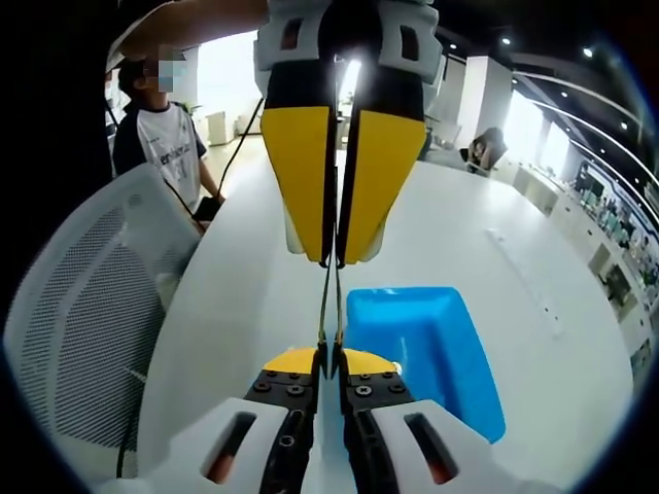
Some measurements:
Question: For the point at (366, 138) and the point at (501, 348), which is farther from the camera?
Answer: The point at (501, 348)

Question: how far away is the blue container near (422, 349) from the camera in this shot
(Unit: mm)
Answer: 200 millimetres

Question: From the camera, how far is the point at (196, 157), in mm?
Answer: 678 millimetres

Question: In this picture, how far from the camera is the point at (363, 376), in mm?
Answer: 78 millimetres

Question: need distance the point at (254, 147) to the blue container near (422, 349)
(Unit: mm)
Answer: 3529 millimetres

